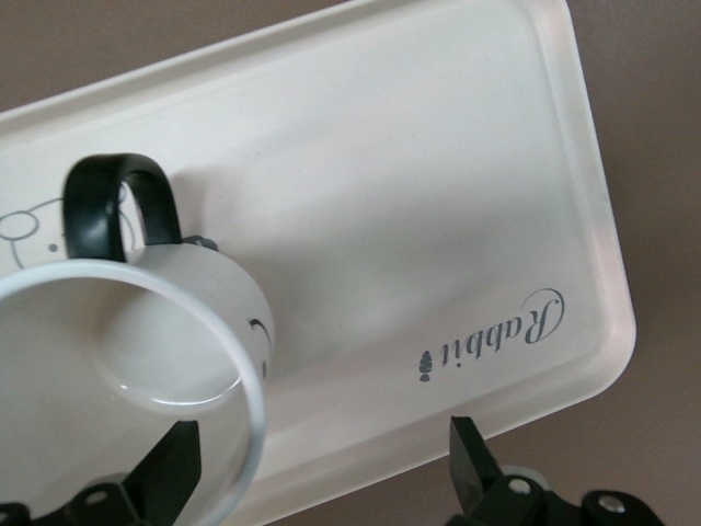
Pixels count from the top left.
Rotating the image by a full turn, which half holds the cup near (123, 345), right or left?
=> left
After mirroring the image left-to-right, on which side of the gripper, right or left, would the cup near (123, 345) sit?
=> right
